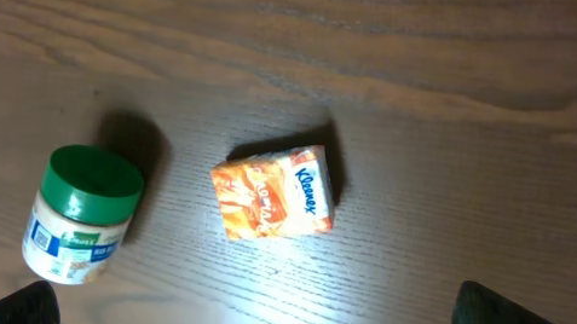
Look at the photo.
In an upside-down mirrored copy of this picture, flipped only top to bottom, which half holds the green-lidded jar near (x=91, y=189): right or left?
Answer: left
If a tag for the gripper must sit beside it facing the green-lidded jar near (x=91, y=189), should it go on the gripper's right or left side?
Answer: left
